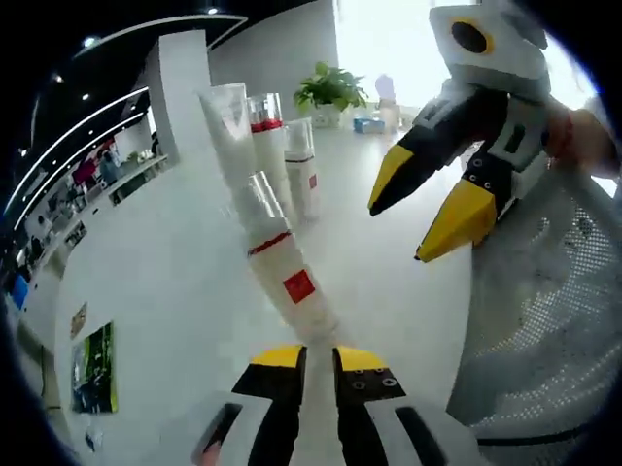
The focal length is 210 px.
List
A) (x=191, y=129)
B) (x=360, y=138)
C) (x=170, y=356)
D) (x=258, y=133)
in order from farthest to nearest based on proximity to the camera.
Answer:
(x=191, y=129) > (x=360, y=138) > (x=258, y=133) > (x=170, y=356)

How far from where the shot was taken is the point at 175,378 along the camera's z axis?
126 millimetres

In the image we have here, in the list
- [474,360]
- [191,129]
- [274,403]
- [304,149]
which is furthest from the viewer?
[191,129]

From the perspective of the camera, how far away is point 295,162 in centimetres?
22.9

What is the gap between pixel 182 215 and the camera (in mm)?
344

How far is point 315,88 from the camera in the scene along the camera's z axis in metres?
0.75

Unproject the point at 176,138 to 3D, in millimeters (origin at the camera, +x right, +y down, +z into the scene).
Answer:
(-1623, -1286, 1623)

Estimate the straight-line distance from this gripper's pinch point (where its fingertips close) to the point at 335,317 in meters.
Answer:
0.05

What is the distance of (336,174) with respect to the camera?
0.38 m

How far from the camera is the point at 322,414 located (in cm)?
11.0

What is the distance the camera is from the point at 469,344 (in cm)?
12.7

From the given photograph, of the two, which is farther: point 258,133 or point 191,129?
point 191,129

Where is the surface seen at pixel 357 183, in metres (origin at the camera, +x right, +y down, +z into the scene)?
(0.065, -0.121, 0.345)

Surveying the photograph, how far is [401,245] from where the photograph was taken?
223mm

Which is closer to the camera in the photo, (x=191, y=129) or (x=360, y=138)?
(x=360, y=138)

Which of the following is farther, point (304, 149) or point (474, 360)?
point (304, 149)

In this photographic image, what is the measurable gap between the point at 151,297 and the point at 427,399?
316mm

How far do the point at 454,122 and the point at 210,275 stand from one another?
270 mm

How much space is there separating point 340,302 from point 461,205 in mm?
127

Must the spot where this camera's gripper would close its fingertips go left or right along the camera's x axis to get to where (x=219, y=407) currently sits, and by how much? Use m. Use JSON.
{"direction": "left", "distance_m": 0.032}

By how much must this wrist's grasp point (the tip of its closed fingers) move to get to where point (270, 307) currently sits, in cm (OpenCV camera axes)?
(-4.3, 0.0, 5.7)

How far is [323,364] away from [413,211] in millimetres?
236

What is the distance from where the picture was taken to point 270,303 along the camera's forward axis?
184 millimetres

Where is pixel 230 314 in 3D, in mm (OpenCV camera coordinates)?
(-86, 59, 178)

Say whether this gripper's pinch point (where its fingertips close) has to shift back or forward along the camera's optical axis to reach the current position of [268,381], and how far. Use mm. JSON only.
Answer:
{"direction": "back", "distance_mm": 53}

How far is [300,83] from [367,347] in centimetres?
112.9

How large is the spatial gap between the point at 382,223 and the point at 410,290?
10.6cm
